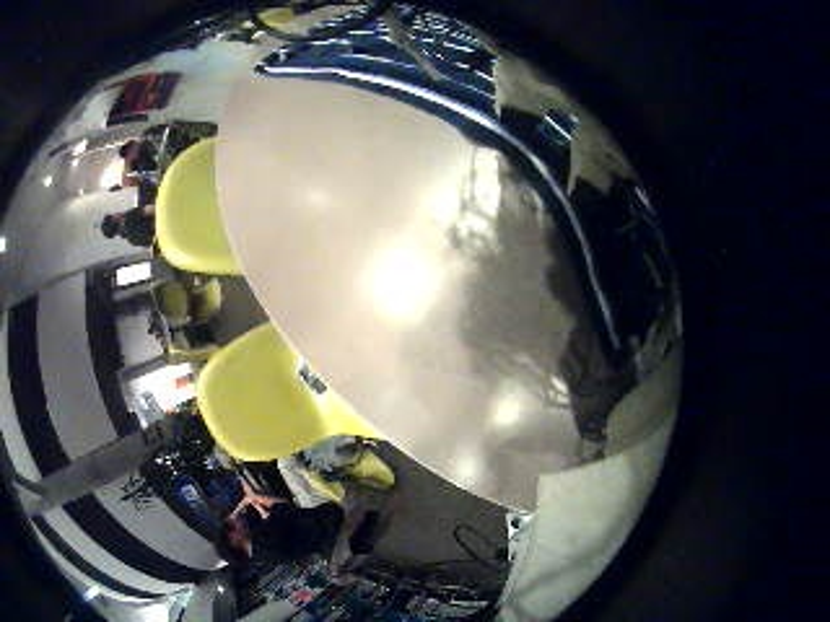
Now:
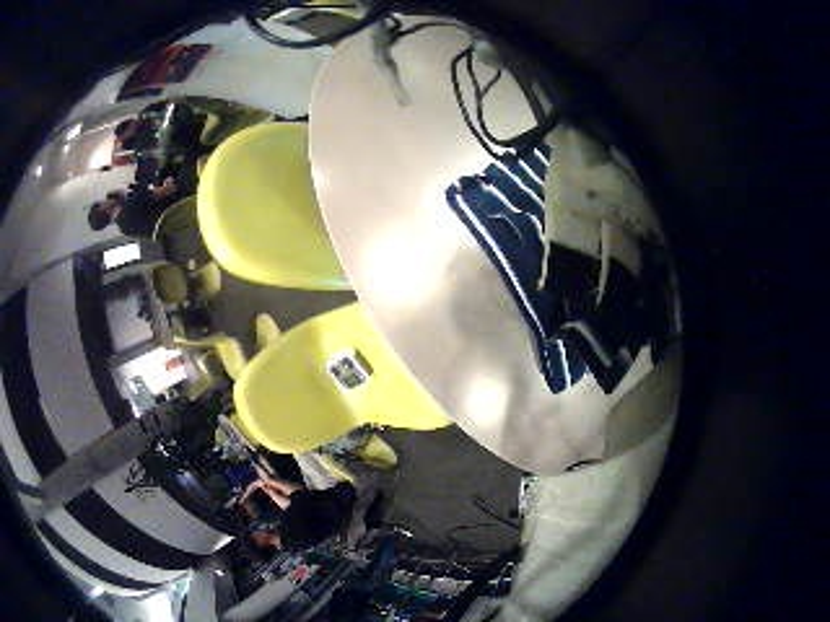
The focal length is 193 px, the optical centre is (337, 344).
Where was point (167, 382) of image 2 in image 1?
[177, 399]
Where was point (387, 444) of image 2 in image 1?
[383, 462]
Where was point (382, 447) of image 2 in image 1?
[378, 465]
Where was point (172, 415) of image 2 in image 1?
[174, 429]
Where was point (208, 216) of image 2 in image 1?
[158, 219]
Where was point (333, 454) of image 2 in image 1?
[320, 471]
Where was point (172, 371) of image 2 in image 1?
[182, 389]
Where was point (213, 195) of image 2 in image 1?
[163, 202]
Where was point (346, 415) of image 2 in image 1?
[316, 422]
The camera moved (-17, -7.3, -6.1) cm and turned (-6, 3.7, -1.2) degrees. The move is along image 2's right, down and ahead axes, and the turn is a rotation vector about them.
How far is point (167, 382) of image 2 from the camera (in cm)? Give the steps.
In image 1: (177, 399)
Lens distortion: too large to triangulate
Estimated depth ≈ 466.3 cm
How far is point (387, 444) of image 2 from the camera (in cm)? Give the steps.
In image 1: (383, 462)
Lens distortion: too large to triangulate
Estimated depth ≈ 144.2 cm
